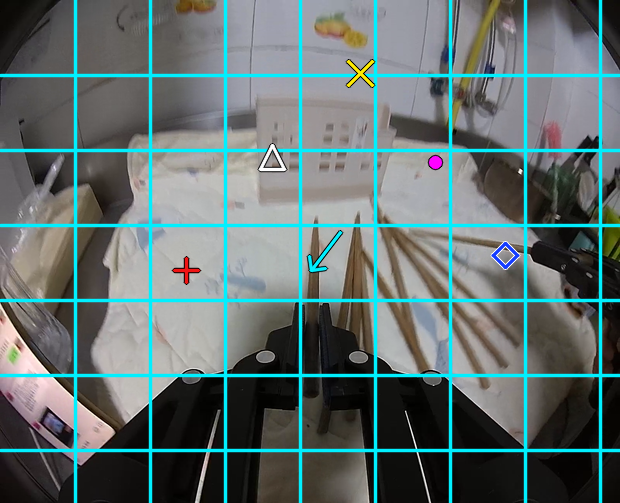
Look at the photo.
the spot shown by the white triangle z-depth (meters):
0.281
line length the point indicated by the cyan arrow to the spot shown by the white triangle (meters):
0.151
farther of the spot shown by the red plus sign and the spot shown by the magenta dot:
spot shown by the magenta dot
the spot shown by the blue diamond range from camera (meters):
0.281
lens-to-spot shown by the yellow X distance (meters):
0.341
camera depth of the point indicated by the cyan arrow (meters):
0.239
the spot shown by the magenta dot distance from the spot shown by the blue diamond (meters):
0.281
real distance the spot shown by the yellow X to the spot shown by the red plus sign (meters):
0.424
